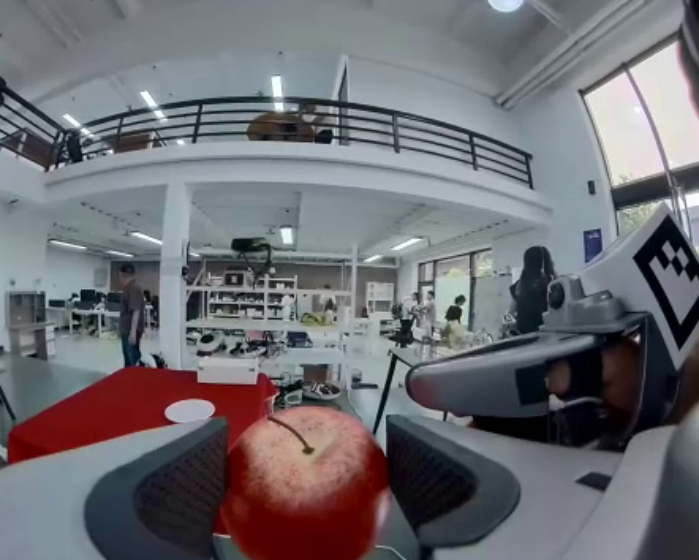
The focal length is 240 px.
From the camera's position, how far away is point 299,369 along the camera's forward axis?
3036mm

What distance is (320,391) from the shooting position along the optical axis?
2282 millimetres

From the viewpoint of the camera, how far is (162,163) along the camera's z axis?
7.210 ft

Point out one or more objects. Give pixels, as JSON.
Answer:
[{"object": "apple", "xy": [306, 489]}]

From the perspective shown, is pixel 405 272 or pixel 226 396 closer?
pixel 226 396

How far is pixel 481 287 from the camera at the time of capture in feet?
15.002

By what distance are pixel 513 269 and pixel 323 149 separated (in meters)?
3.706

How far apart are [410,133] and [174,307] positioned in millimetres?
3871

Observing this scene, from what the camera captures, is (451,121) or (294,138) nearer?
(294,138)

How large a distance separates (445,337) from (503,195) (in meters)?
2.866

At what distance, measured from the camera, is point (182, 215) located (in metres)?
2.290

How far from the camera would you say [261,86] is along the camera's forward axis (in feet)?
13.668

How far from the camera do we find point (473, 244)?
17.937 feet

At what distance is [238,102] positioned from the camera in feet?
8.593

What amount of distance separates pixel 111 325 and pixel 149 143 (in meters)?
5.137

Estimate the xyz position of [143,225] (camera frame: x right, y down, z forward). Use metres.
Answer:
(-4.582, -1.362, 4.158)

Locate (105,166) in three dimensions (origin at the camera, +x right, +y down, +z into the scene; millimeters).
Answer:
(-2961, -1540, 1930)

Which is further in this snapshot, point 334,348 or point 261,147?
point 334,348
